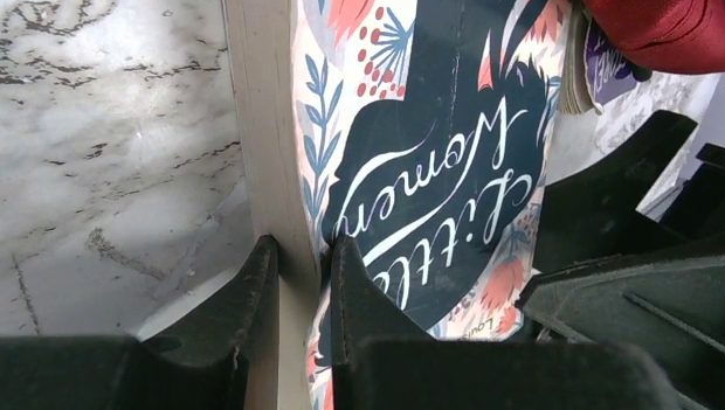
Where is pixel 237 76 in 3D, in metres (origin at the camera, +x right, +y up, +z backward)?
(-0.028, 0.029, -0.110)

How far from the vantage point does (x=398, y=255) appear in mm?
158

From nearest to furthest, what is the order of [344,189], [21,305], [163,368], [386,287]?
[163,368], [21,305], [344,189], [386,287]

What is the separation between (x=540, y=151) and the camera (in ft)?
0.652

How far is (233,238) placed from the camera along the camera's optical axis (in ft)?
0.451

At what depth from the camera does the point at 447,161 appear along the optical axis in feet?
0.508

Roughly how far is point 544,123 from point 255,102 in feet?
0.402

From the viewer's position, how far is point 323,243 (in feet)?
0.417

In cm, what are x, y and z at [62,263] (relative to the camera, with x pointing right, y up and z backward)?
(-6.4, -1.3, -10.4)

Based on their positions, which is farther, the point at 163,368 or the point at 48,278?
the point at 48,278

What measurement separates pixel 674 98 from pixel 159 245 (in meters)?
0.433

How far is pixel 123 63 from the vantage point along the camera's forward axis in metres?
0.095

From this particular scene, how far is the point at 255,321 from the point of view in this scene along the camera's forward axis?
0.084 meters

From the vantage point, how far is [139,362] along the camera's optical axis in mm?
39

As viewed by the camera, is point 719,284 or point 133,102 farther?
point 719,284

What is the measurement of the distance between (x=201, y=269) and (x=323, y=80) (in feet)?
0.206

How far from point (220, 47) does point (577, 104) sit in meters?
0.160

